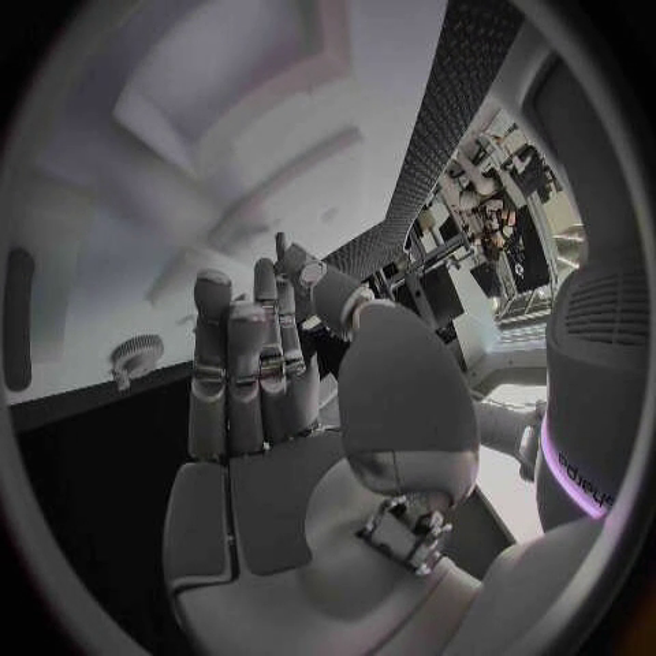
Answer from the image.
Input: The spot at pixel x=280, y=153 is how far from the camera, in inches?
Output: From the viewpoint of this photo, the spot at pixel x=280, y=153 is 3.1in away.
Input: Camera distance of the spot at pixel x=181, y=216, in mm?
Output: The spot at pixel x=181, y=216 sits 73mm from the camera.
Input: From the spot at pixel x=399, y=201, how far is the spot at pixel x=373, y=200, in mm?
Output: The segment joining the spot at pixel x=399, y=201 and the spot at pixel x=373, y=200 has a length of 69mm.
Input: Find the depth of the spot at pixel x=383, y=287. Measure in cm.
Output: The spot at pixel x=383, y=287 appears at a camera distance of 109.7cm.
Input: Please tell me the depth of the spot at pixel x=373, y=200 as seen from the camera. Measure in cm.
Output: From where the picture was taken, the spot at pixel x=373, y=200 is about 17.4cm away.
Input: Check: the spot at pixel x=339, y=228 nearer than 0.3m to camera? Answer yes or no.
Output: Yes.
